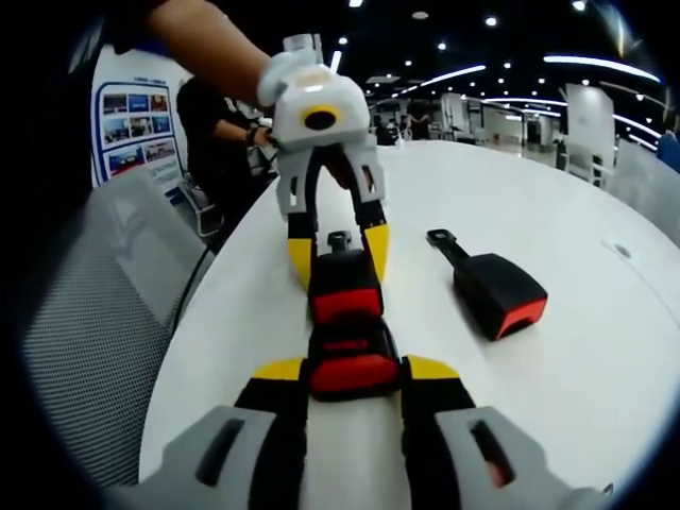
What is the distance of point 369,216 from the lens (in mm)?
181

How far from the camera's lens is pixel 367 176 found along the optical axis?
183 mm

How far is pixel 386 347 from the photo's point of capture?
0.359 ft

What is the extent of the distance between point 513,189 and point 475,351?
0.431m

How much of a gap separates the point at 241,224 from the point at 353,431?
0.392m

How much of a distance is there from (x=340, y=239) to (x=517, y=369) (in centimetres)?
21.9

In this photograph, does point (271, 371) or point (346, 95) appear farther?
point (346, 95)

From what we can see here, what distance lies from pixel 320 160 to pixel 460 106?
6.543 metres

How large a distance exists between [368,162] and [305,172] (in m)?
0.055

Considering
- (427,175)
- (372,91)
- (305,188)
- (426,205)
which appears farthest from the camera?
(372,91)

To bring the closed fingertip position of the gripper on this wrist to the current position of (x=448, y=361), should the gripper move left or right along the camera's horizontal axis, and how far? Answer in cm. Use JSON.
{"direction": "right", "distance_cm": 5.8}

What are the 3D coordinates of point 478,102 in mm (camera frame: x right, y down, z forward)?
(3523, -4276, 4182)

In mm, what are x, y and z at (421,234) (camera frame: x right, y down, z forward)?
(86, -31, 256)

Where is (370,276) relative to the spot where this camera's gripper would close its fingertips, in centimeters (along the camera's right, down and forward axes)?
(1.1, -5.0, 3.1)

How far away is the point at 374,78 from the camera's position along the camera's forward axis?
185.44 inches

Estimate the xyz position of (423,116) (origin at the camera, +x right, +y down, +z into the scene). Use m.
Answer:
(1.694, -3.265, 4.132)

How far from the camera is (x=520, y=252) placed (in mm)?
194

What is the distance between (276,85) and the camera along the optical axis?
0.122m

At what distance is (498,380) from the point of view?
0.318 ft

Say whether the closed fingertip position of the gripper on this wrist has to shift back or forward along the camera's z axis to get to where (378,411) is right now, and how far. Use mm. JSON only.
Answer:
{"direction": "back", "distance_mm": 25}

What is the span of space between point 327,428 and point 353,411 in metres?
0.017

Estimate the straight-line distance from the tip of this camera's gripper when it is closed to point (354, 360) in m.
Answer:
0.027

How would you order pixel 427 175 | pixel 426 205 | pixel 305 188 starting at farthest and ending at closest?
1. pixel 427 175
2. pixel 426 205
3. pixel 305 188

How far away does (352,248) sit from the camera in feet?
0.820

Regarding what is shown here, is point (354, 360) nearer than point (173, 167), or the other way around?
point (354, 360)

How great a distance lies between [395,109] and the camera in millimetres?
5125

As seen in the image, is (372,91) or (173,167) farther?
(372,91)
